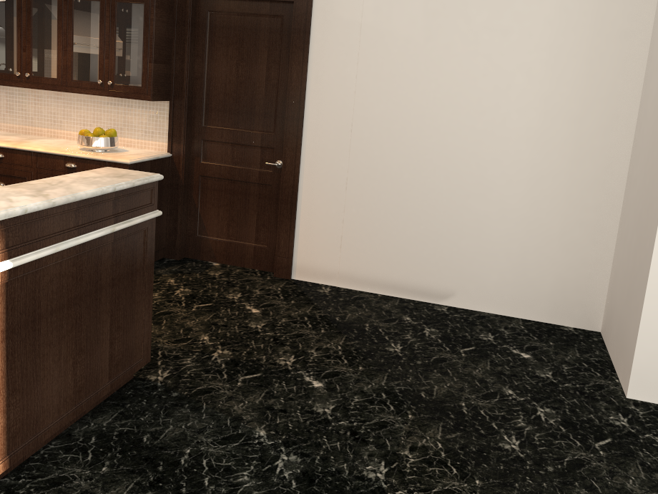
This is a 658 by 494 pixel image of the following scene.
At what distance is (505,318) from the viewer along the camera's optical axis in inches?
187

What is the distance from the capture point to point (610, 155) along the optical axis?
433 centimetres

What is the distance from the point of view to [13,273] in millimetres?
2283

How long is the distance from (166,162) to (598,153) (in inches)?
131

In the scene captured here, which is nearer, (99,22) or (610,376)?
(610,376)

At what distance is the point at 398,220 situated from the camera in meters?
4.84

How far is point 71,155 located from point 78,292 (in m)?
2.43

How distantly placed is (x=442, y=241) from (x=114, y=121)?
9.56ft

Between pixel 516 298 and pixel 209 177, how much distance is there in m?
2.63

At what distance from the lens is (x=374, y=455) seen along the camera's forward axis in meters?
2.91

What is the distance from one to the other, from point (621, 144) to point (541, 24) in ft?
3.26

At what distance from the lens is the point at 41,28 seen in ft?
16.3

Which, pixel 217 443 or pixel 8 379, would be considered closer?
pixel 8 379

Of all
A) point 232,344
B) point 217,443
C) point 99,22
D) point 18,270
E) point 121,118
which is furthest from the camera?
point 121,118

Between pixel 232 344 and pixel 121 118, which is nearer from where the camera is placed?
pixel 232 344

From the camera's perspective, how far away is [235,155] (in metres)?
5.18

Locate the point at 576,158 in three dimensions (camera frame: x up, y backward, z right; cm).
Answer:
(62, -440, 173)

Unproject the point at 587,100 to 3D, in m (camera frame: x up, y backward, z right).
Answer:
(1.01, -4.29, 1.78)

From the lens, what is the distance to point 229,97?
508 centimetres

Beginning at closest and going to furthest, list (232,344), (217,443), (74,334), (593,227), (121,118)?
(74,334) → (217,443) → (232,344) → (593,227) → (121,118)

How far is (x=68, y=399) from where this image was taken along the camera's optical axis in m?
2.75

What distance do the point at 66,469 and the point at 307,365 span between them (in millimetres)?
1445

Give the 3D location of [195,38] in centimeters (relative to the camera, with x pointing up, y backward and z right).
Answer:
(170, -502, -109)
